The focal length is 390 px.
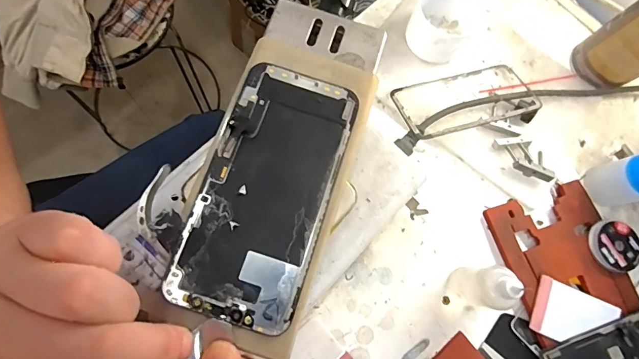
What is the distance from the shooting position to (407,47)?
0.419 metres

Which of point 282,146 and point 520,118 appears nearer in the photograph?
point 282,146

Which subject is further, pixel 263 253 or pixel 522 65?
pixel 522 65

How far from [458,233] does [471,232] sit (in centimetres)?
1.4

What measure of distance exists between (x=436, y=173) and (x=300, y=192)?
0.724 ft

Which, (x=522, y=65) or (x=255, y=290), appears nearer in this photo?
(x=255, y=290)

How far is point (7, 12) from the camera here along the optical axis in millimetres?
665

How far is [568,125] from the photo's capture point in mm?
424

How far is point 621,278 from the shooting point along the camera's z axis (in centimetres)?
38.1

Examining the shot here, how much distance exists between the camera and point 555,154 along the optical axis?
0.411 metres

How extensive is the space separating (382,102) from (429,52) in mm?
68

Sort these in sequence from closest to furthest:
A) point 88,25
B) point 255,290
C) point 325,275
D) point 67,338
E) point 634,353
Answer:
point 67,338 < point 255,290 < point 325,275 < point 634,353 < point 88,25

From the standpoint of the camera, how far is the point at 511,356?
361 millimetres

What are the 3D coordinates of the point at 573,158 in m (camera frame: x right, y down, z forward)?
(0.267, -0.022, 0.417)

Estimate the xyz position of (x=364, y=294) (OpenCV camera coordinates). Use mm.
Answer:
(41, 105, 362)

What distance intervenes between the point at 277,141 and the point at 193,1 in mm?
1311

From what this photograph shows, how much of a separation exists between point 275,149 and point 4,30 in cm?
73.8

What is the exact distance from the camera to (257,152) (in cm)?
22.4

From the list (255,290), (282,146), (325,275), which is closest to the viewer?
(255,290)

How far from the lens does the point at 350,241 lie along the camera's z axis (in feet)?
0.944

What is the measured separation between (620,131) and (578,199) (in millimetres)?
108

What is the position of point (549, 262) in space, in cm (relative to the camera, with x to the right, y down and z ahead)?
(21.9, 7.9, 38.0)

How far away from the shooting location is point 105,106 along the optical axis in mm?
1148
